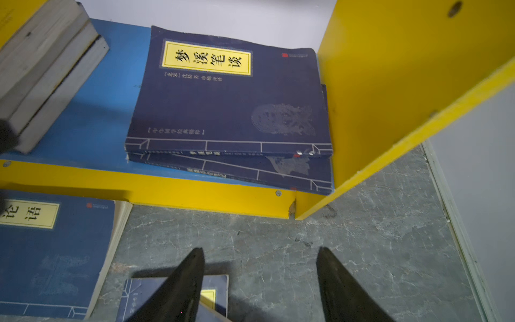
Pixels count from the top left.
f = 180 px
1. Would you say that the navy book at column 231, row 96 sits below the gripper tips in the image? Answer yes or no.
No
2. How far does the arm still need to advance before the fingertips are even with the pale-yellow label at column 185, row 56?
15.2 cm
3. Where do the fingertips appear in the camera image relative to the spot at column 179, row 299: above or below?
Above
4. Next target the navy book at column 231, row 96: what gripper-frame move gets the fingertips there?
Left: 2.9 cm, up: 5.7 cm and forward: 12.2 cm
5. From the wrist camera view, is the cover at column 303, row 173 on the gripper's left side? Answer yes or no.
No
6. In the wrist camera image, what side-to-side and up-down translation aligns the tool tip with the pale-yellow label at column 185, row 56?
Left: 8.0 cm and up: 9.1 cm
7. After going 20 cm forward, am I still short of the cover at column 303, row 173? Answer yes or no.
No
